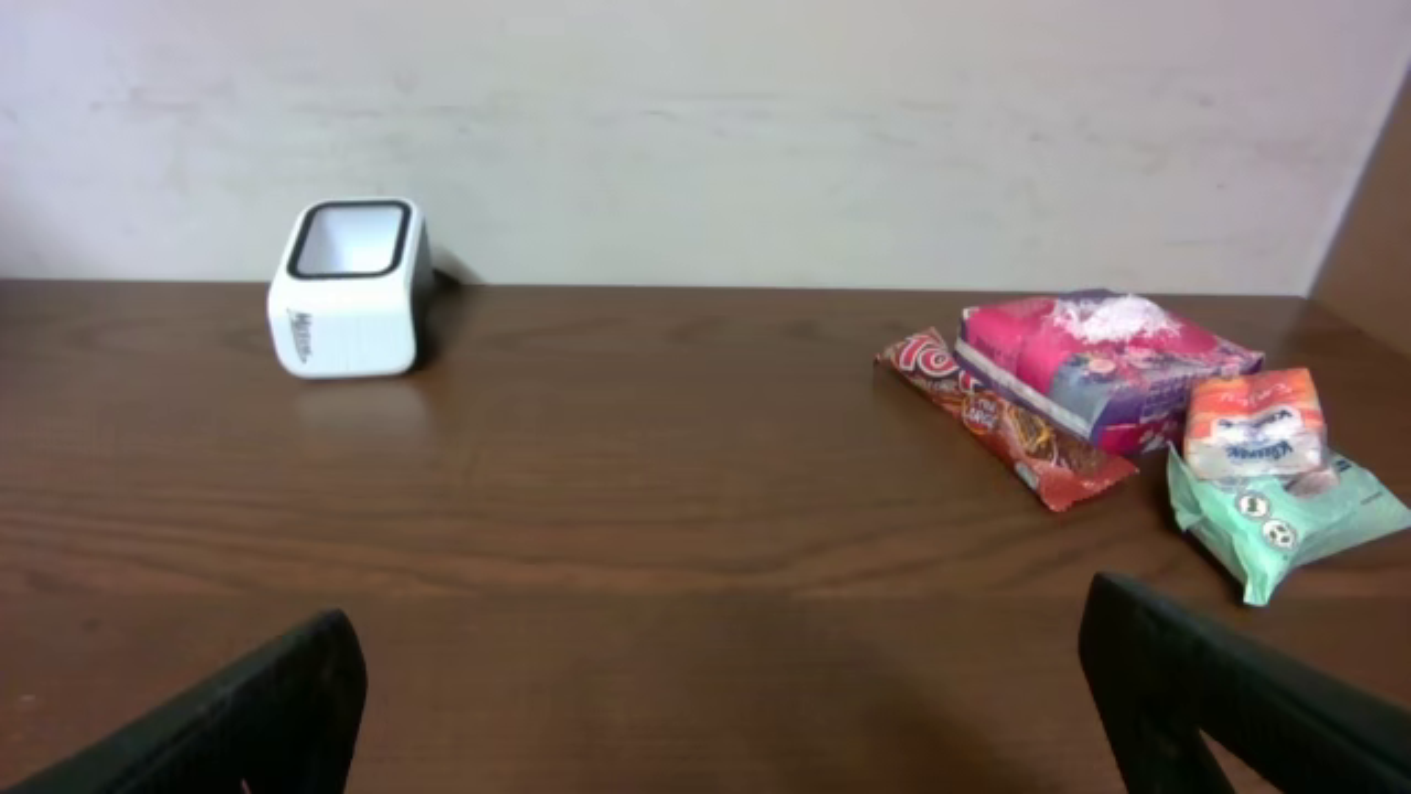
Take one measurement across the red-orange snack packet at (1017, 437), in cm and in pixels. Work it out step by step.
Physical span: about 16.0 cm
Opposite edges: (887, 349), (1099, 492)
Span in the image = sqrt((1099 - 887)^2 + (492 - 349)^2) = 256 px
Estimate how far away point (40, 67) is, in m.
0.521
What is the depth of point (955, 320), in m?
0.571
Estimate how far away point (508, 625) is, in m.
0.304
